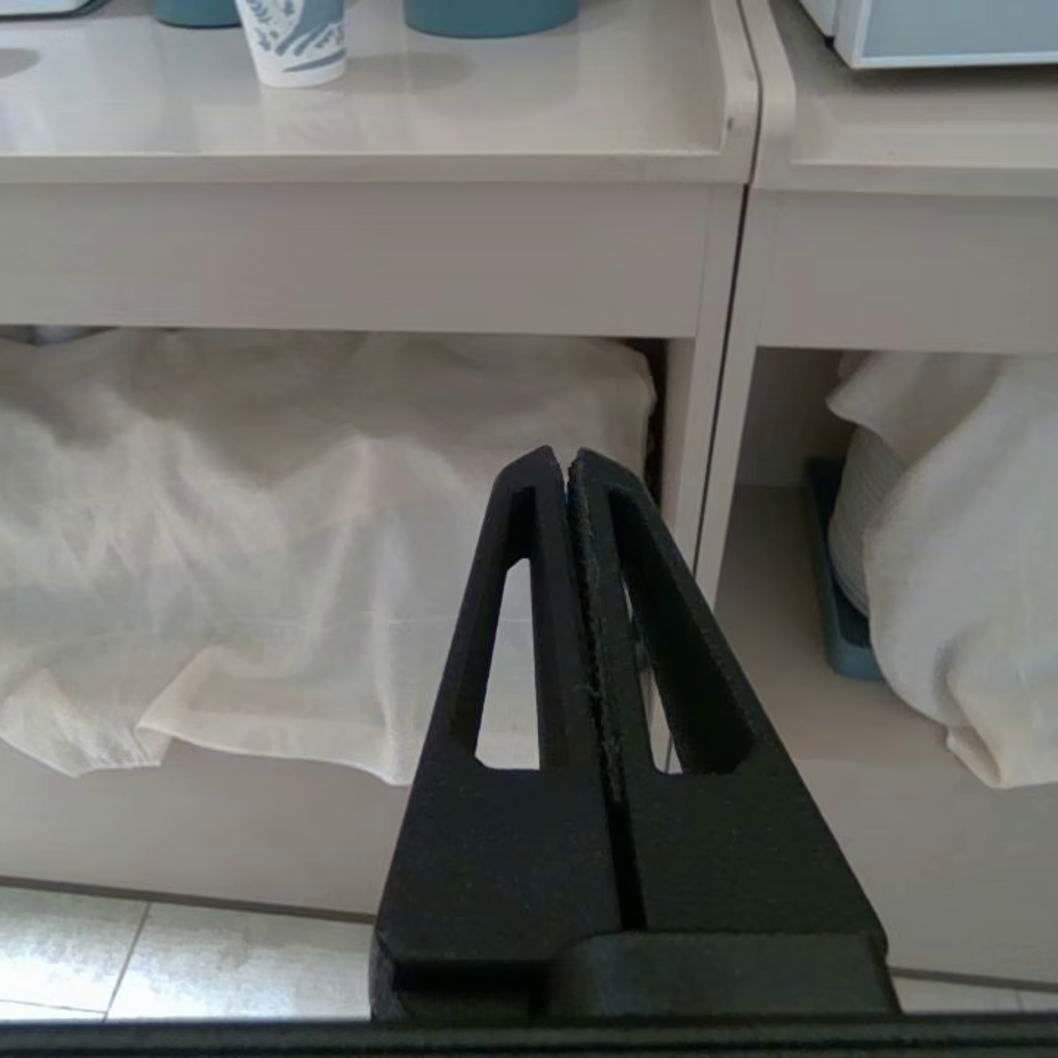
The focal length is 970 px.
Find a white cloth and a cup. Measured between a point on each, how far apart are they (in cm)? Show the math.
White cloth: at (180, 504), depth ≈ 79.9 cm
Cup: at (310, 49), depth ≈ 54.4 cm
Difference in the image plane ≈ 29.5 cm
Depth difference = 79.9 - 54.4 = 25.5 cm
Straight-line distance = √(difference in the image plane² + depth difference²) = √(29.5² + 25.5²) = 39.0 cm
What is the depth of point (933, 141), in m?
0.465
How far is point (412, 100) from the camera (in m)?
0.532
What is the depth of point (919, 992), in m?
1.002
